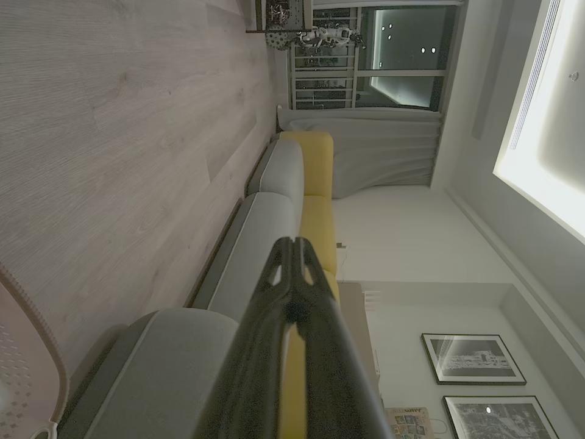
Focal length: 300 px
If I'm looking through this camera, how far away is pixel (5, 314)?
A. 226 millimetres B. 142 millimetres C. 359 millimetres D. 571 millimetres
C
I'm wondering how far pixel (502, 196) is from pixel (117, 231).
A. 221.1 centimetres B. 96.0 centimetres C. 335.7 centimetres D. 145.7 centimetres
C
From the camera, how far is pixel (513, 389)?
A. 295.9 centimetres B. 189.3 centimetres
B
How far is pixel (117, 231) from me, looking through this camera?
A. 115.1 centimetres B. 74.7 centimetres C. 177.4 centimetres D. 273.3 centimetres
B
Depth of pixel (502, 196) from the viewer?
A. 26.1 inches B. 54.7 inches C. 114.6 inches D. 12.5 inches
C
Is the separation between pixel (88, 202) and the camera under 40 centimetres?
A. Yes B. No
B
